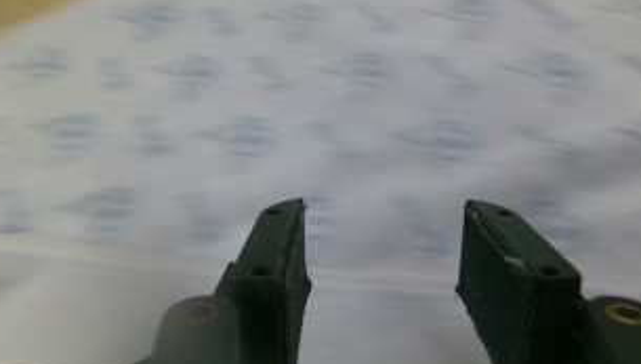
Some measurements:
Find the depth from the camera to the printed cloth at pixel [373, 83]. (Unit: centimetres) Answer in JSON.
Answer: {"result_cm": 21.0}
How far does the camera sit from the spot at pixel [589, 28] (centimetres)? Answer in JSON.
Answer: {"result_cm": 21.1}
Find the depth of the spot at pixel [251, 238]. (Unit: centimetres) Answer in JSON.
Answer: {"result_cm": 8.9}
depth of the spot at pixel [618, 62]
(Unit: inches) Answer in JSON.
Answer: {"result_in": 7.8}
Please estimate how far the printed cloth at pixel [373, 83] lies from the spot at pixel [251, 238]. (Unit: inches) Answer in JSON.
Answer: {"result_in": 5.5}
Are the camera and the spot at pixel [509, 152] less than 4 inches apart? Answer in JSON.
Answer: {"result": false}
